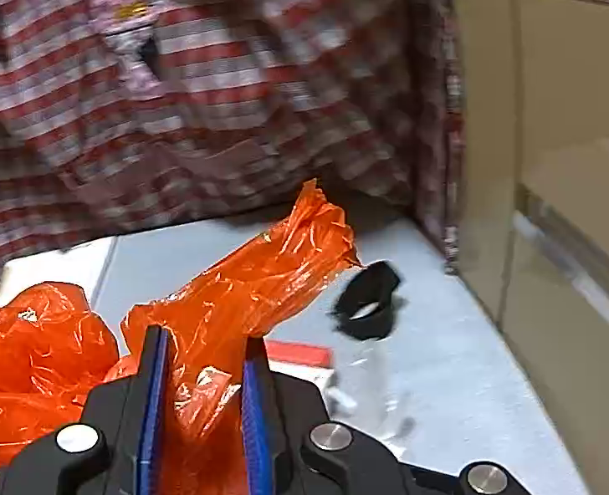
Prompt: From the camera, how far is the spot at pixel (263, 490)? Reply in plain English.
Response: The depth of the spot at pixel (263, 490) is 6.8 cm.

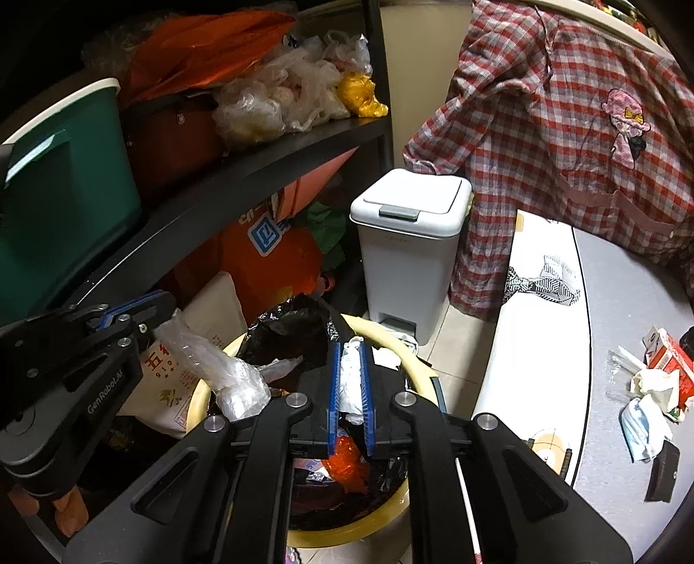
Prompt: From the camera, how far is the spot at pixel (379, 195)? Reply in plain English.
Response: The depth of the spot at pixel (379, 195) is 45.9 cm.

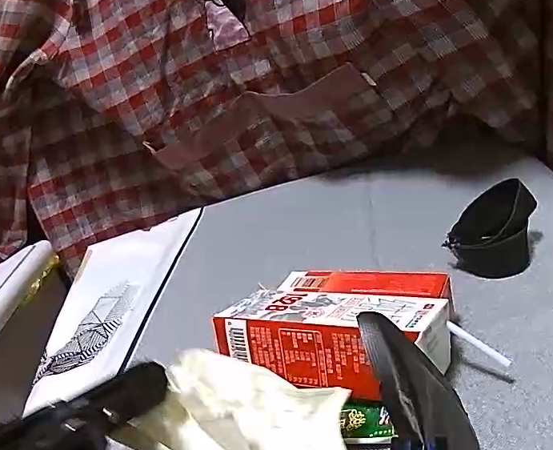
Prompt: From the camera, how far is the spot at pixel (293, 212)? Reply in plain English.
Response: The depth of the spot at pixel (293, 212) is 49.8 cm.

